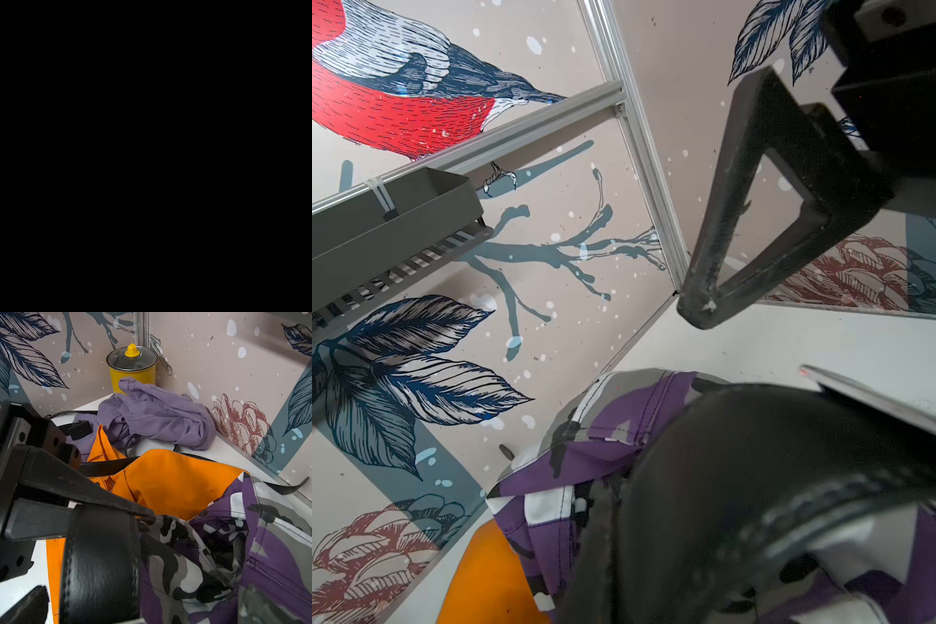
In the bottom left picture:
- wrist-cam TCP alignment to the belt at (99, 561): Left: 2.1 centimeters, then up: 1.7 centimeters
